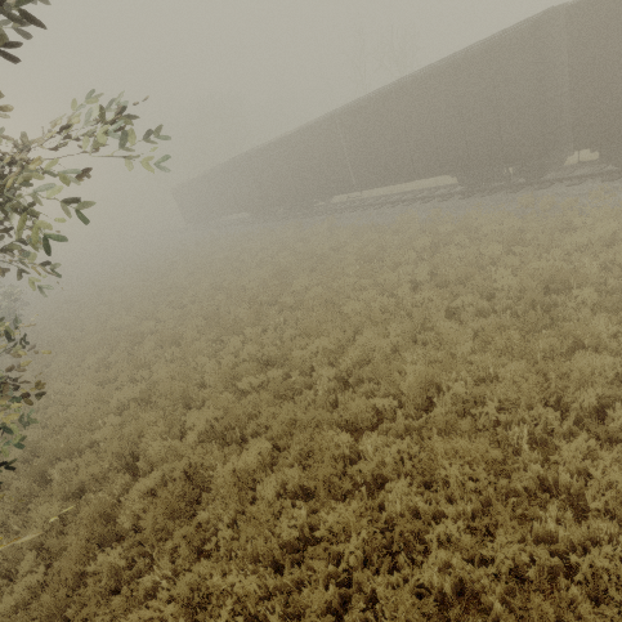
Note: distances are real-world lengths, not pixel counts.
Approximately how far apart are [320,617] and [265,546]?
1.23m

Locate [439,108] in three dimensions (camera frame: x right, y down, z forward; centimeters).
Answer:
(470, -735, 1579)

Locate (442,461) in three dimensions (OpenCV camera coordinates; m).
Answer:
(1.66, 1.91, 5.11)

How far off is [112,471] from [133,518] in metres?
1.77

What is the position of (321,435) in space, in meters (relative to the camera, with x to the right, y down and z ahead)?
(0.16, 1.98, 6.37)

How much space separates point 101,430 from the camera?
30.2 feet

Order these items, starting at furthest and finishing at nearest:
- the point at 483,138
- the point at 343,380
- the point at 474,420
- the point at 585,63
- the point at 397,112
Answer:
1. the point at 397,112
2. the point at 483,138
3. the point at 585,63
4. the point at 343,380
5. the point at 474,420

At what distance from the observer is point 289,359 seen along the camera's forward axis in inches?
388

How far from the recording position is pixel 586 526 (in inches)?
164

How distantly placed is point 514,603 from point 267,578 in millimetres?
2711

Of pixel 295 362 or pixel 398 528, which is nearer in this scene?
pixel 398 528

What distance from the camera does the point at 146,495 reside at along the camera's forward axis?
683 centimetres

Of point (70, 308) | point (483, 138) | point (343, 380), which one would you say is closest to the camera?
point (343, 380)

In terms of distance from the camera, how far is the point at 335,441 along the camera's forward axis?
6.20 meters

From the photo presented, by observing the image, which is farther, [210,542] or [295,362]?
[295,362]

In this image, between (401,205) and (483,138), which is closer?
(483,138)

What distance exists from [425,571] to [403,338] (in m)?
5.42

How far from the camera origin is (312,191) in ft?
79.7

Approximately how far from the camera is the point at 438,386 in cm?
715

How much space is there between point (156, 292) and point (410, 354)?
16895 millimetres

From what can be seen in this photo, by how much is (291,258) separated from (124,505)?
13.3m

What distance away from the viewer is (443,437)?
587 centimetres
